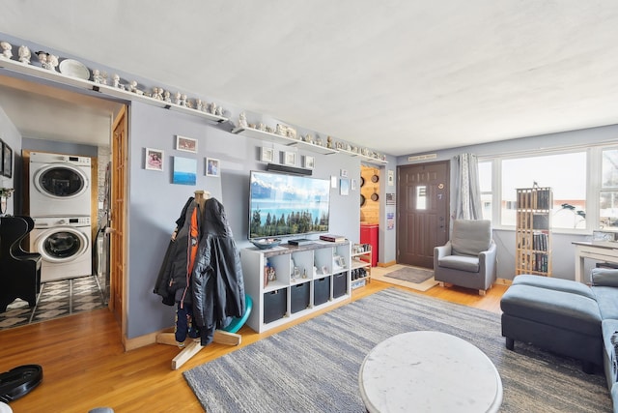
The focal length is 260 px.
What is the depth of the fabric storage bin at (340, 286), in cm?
339.6
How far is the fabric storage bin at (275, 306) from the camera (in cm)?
267.6
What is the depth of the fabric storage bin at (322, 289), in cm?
313.3
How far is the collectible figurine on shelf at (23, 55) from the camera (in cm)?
167.7
